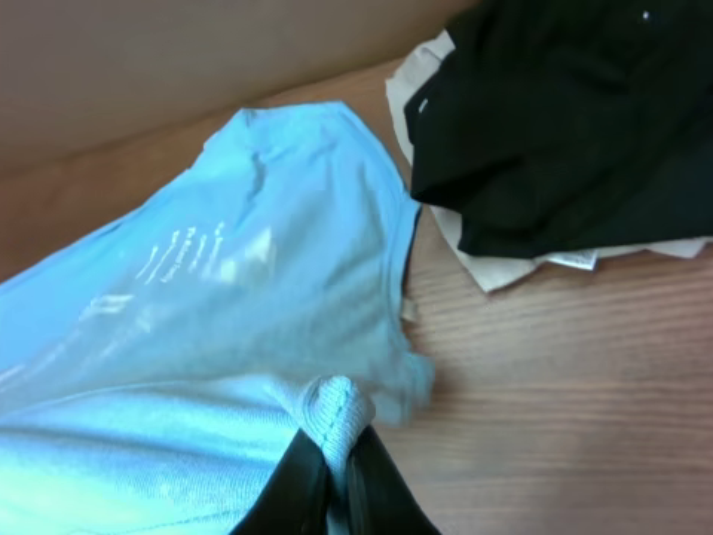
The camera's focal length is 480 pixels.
| the spot at 30,51 range from camera | 48 cm |
| the spot at 34,187 range from camera | 73 cm |
| the spot at 40,302 range from camera | 66 cm |
| the spot at 703,283 range from camera | 42 cm |
| the spot at 189,225 range from camera | 59 cm |
